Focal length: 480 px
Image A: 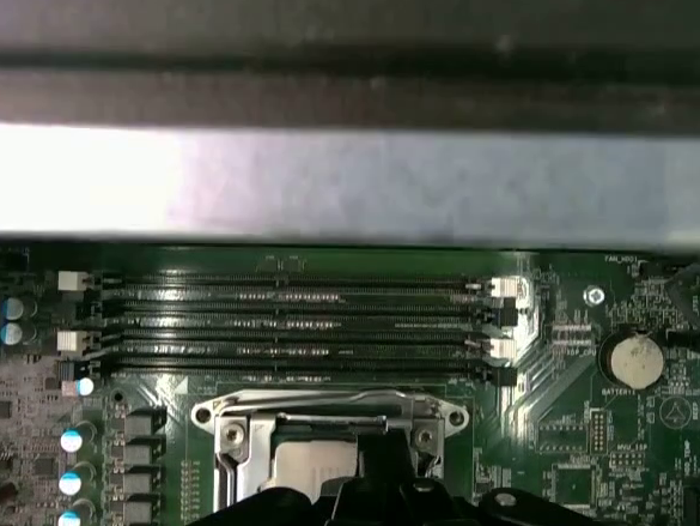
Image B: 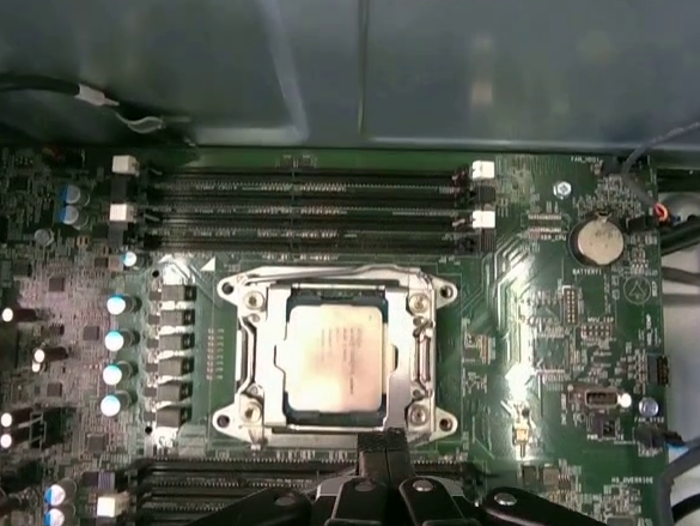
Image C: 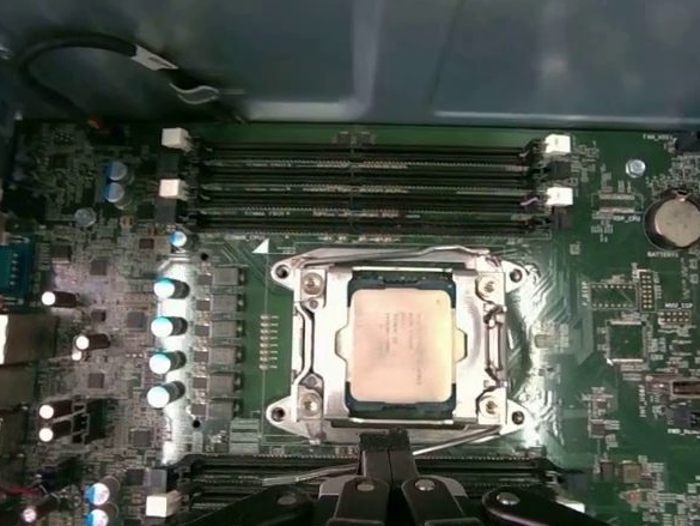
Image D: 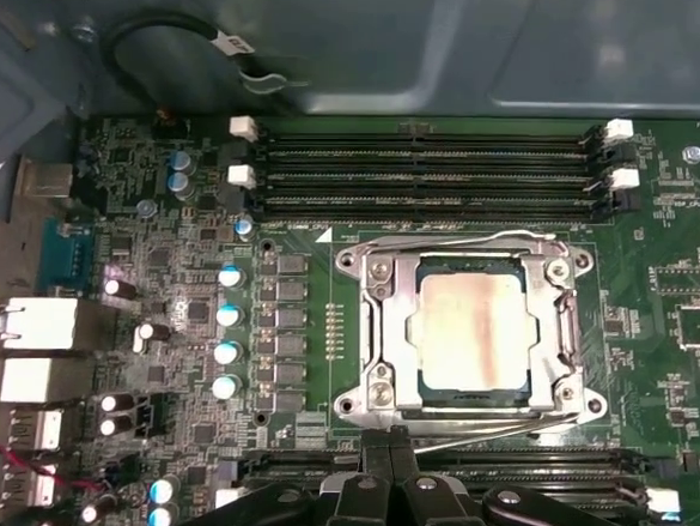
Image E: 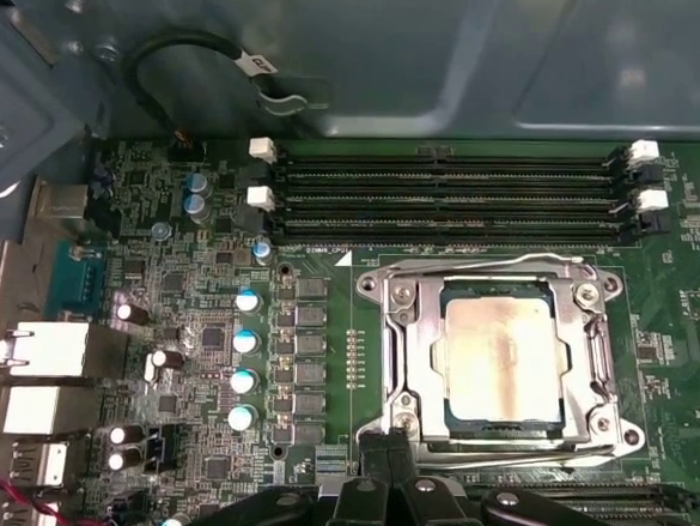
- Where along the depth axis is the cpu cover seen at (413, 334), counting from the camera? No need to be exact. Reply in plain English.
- Along the camera's viewing axis, the cpu cover seen at (413, 334) is 7 inches out.
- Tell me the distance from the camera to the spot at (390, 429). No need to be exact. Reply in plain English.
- The distance between the lens and the spot at (390, 429) is 6 inches.
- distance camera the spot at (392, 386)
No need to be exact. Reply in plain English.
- The depth at the spot at (392, 386) is 7 inches.
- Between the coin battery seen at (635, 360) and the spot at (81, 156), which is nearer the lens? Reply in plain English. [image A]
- In the comparison between the spot at (81, 156) and the coin battery seen at (635, 360), the closer to the camera is the spot at (81, 156).
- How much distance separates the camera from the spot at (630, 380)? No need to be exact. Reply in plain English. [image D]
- The distance from the camera to the spot at (630, 380) is 7 inches.
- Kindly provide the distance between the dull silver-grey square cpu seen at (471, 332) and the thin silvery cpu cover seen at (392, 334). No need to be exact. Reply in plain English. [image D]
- Measured point to point, the dull silver-grey square cpu seen at (471, 332) and the thin silvery cpu cover seen at (392, 334) are 1 inch apart.
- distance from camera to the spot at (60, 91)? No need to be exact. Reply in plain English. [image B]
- The z-distance from the camera to the spot at (60, 91) is 6 inches.
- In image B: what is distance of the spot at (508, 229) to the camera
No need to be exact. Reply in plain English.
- The depth of the spot at (508, 229) is 8 inches.
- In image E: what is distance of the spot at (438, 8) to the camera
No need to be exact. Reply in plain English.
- The z-distance from the camera to the spot at (438, 8) is 5 inches.
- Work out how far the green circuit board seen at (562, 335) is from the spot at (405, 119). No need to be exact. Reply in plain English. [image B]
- Straight-line distance, the green circuit board seen at (562, 335) to the spot at (405, 119): 4 inches.
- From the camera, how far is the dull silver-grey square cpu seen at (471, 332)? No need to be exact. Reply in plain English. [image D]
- The depth of the dull silver-grey square cpu seen at (471, 332) is 7 inches.
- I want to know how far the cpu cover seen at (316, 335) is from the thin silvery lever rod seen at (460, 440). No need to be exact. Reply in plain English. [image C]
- The 3D distance between the cpu cover seen at (316, 335) and the thin silvery lever rod seen at (460, 440) comes to 3 inches.
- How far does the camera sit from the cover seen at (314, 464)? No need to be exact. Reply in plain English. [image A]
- The depth of the cover seen at (314, 464) is 7 inches.
